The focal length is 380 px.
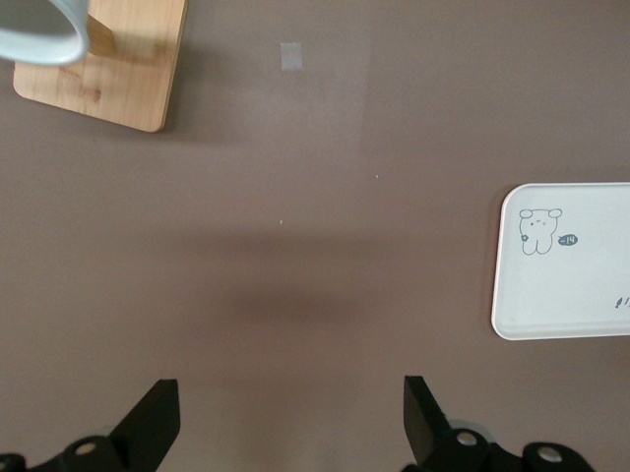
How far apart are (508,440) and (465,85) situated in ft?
1.711

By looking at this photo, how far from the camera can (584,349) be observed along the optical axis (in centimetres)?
55.4

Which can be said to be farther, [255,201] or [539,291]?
[539,291]

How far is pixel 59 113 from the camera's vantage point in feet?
1.438

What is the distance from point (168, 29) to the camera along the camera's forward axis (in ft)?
1.376

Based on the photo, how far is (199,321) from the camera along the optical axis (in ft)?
1.654

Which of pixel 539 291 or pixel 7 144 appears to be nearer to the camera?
pixel 7 144

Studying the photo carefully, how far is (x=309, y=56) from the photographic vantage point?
444 millimetres

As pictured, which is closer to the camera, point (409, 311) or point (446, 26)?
point (446, 26)

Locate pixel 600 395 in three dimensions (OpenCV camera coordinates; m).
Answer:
(0.429, 0.236, 0.574)

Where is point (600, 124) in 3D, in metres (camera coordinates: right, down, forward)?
(0.363, -0.149, 0.485)

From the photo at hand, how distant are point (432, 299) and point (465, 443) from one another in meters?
0.437

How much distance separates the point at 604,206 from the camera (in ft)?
1.663

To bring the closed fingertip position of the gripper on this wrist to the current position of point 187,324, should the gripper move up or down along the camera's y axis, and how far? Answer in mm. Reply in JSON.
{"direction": "down", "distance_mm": 49}

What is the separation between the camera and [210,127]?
1.486ft

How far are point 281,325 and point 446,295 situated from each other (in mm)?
229

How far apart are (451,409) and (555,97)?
1.474 ft

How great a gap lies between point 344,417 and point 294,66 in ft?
1.568

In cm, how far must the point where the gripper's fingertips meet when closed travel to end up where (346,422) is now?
44.2

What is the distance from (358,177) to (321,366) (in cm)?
26.4

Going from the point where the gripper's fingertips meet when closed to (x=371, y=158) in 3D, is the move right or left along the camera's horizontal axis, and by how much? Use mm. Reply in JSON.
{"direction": "right", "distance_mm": 77}

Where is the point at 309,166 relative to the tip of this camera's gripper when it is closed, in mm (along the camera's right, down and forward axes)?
(0, -153, 307)

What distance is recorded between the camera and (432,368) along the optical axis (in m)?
0.544

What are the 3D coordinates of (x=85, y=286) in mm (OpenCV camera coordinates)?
(-298, 59, 484)

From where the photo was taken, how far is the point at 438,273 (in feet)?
1.684
